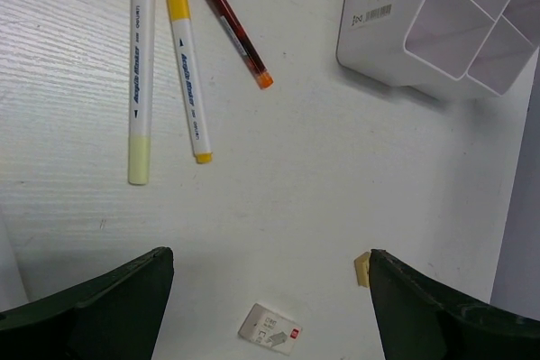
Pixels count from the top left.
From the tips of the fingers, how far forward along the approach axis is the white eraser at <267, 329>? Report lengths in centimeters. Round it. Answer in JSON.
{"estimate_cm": 4}

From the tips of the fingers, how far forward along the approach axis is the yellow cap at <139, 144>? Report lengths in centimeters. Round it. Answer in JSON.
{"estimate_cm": 10}

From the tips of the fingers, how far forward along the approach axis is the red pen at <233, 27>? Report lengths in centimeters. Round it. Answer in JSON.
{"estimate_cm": 18}

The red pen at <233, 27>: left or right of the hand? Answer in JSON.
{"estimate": "left"}

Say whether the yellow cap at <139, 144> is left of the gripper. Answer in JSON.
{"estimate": true}

